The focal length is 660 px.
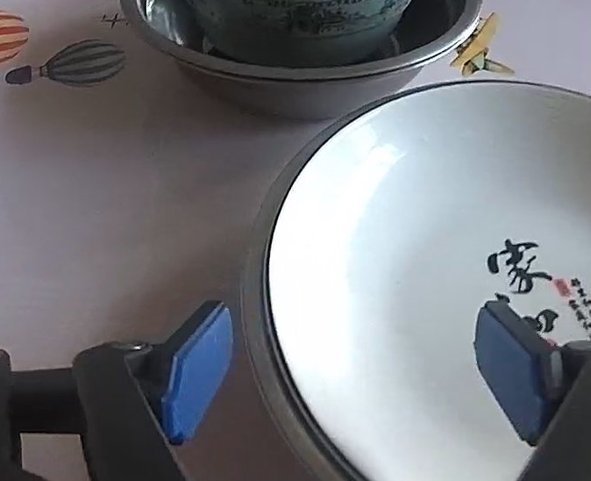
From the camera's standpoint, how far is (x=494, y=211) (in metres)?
0.236

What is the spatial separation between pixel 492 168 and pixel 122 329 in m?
0.148

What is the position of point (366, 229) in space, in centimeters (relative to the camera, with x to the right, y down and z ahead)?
(2.4, -0.4, 22.1)

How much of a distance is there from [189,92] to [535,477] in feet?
0.864

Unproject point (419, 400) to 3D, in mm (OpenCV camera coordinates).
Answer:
(37, 49, 191)

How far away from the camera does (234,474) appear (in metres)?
0.189

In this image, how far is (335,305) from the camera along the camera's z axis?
0.674 ft

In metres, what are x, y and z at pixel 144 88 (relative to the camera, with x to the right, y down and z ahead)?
(-0.073, -0.071, 0.303)

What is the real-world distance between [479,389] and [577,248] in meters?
0.071

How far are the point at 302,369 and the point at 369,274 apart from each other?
2.01 inches

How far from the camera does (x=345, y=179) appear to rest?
0.220m

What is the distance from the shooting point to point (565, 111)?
24.1 centimetres

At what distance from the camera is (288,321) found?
7.35 inches

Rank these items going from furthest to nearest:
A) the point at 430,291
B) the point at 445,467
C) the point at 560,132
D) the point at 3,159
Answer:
the point at 3,159 > the point at 560,132 > the point at 430,291 > the point at 445,467

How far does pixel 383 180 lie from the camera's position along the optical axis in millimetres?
226

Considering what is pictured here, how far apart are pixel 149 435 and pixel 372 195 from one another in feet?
0.513

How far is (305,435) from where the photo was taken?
0.161 meters

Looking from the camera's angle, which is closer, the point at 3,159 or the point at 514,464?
the point at 514,464

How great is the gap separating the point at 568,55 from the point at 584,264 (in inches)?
6.29

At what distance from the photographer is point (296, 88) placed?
0.243m

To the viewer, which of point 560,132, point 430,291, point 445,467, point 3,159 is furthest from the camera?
point 3,159

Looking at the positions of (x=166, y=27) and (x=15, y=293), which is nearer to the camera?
(x=15, y=293)

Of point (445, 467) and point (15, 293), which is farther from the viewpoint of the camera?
point (15, 293)
